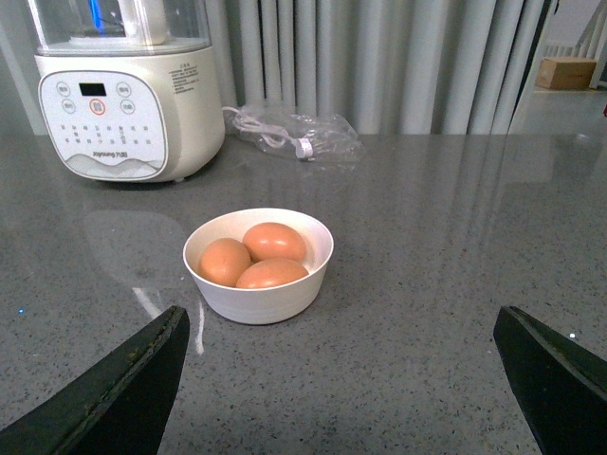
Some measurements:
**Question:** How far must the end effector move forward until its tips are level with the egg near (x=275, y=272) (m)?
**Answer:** 0.146 m

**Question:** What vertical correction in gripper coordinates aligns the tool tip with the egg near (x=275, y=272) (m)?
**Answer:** Down: 0.092 m

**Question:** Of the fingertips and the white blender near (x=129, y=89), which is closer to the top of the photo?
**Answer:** The white blender near (x=129, y=89)

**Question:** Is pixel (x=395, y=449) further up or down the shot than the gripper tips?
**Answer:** Down

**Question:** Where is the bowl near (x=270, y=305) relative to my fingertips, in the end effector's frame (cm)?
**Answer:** Left: 3.2 cm / down: 10.9 cm / forward: 12.9 cm

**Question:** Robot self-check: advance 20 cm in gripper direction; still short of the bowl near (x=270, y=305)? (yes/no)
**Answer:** No

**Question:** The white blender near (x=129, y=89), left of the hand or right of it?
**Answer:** Left

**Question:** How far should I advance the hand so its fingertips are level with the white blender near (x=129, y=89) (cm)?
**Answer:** 36.9 cm

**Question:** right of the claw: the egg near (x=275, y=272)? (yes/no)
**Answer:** No

